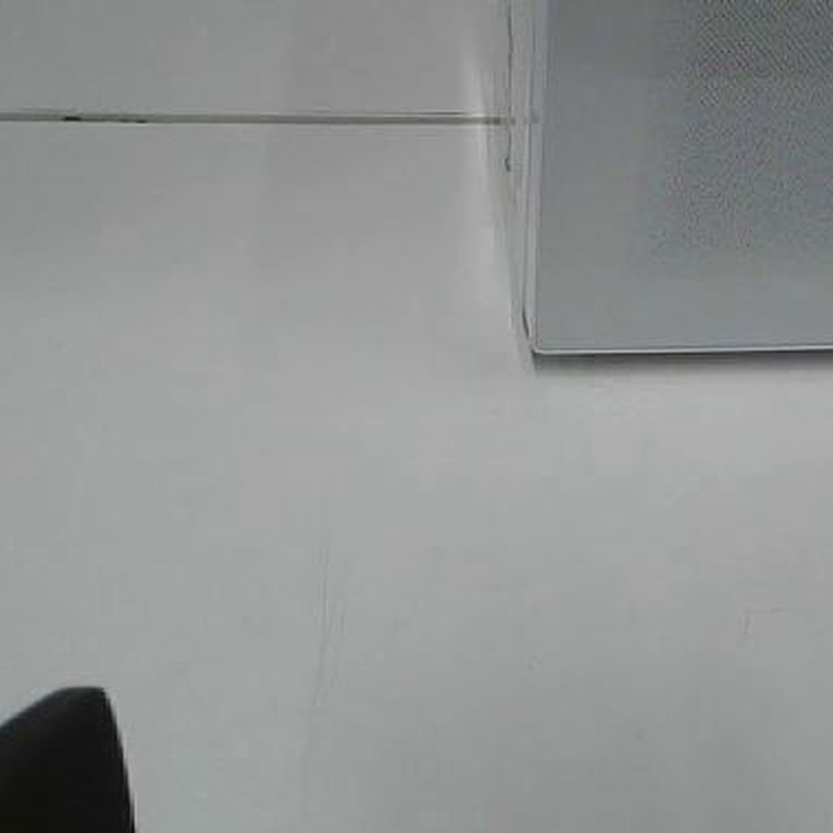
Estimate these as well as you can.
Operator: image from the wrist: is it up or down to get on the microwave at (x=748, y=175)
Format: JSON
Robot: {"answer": "up"}
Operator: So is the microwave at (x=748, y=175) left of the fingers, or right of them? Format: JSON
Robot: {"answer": "right"}
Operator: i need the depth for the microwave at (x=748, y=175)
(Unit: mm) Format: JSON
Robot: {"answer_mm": 459}
